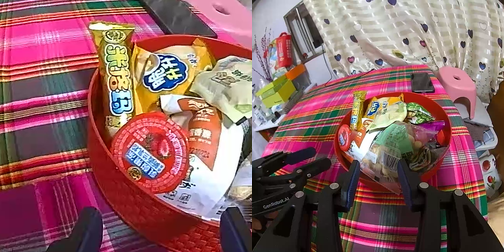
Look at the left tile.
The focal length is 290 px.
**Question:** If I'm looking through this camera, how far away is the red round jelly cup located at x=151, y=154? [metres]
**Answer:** It's roughly 0.168 metres from the lens.

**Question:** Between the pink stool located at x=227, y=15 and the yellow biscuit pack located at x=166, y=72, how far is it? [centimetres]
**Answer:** 51.0 centimetres or so.

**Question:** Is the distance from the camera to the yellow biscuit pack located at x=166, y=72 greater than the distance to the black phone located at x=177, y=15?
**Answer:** No

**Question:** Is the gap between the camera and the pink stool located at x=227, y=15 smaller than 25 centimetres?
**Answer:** No

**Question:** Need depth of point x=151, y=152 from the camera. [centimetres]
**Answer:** Point x=151, y=152 sits about 16.8 centimetres away.

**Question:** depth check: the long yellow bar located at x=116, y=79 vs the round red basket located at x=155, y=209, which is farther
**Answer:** The long yellow bar is further away.

